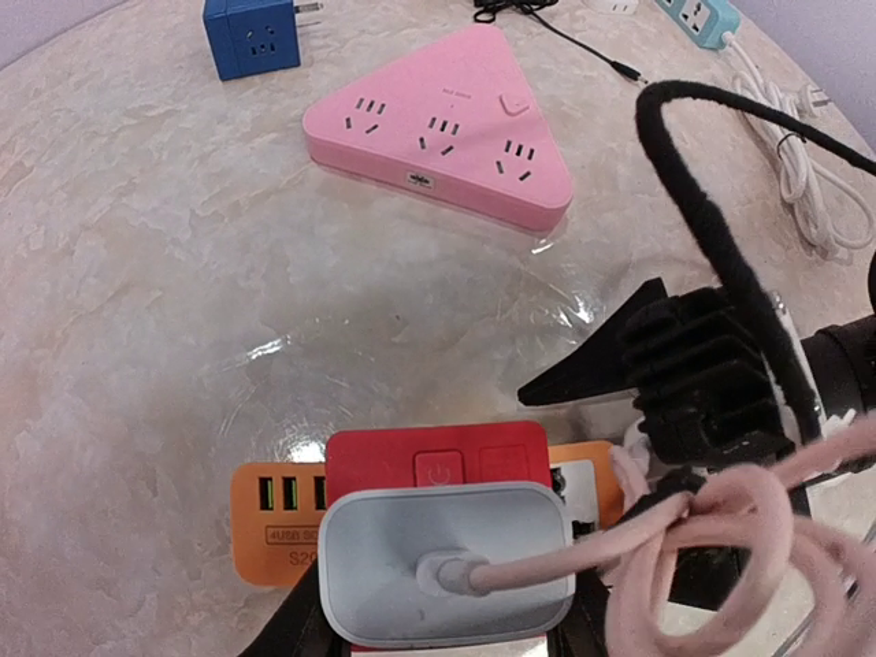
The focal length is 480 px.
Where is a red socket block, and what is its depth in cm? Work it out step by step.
Pixel: (438, 459)
Opposite edges: (325, 469), (548, 450)
Size in pixels = √((548 − 325)² + (469 − 450)²) = 224 px
True size ≈ 5.8 cm
Distance = focal length × true size / size in pixels = 480 × 5.8 / 224 = 12.4 cm
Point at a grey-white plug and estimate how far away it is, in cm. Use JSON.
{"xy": [445, 568], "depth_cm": 7.1}
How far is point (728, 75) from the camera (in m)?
0.359
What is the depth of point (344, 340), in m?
0.227
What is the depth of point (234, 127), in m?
0.270
